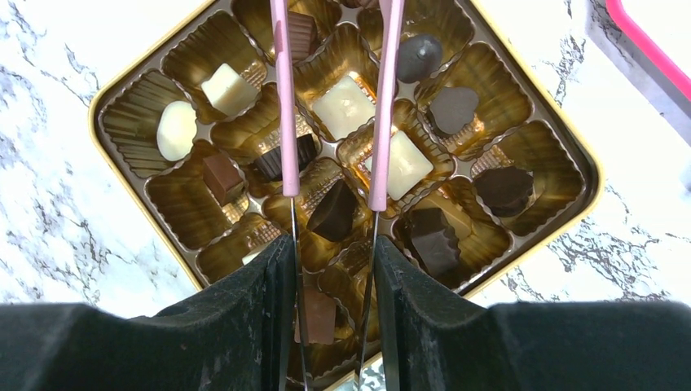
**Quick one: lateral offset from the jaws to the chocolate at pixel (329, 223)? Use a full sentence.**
The side-to-side move that centers the gripper on the chocolate at pixel (329, 223) is 0.004 metres left.

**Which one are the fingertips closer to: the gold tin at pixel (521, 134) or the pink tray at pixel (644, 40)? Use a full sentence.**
Between the gold tin at pixel (521, 134) and the pink tray at pixel (644, 40), the closer to the fingers is the gold tin.

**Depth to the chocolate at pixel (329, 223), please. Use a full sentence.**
The camera is separated from the chocolate at pixel (329, 223) by 0.183 metres.

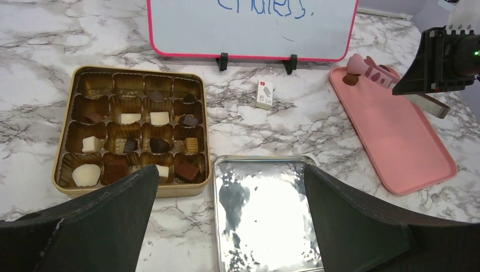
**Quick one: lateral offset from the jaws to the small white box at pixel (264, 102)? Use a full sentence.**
The side-to-side move that centers the gripper on the small white box at pixel (264, 102) is 0.050 metres right.

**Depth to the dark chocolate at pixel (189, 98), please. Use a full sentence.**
The camera is separated from the dark chocolate at pixel (189, 98) by 0.406 metres.

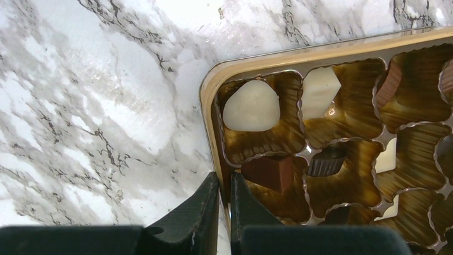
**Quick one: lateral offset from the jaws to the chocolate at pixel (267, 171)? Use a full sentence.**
The side-to-side move that centers the gripper on the chocolate at pixel (267, 171) is 0.025 metres right.

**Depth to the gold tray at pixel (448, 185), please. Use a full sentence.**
The camera is separated from the gold tray at pixel (448, 185) by 0.188 metres.

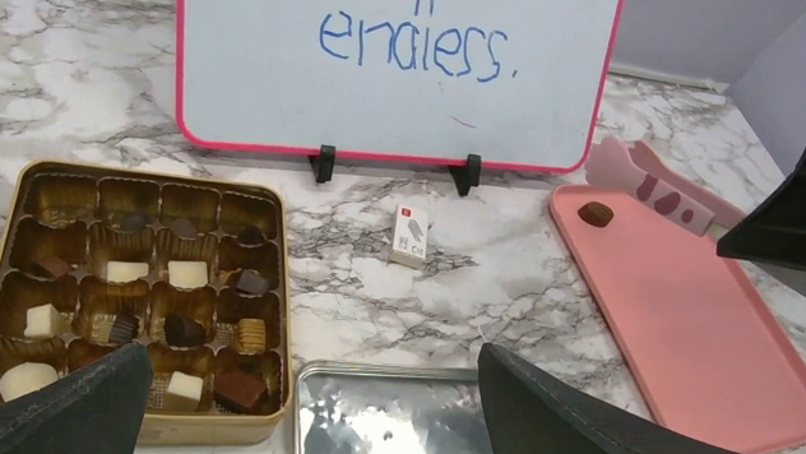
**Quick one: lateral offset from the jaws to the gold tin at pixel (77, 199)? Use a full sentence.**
The side-to-side move that centers the gripper on the gold tin at pixel (77, 199) is 0.179 metres left.

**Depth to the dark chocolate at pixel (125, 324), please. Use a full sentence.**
The camera is separated from the dark chocolate at pixel (125, 324) by 0.357 metres.

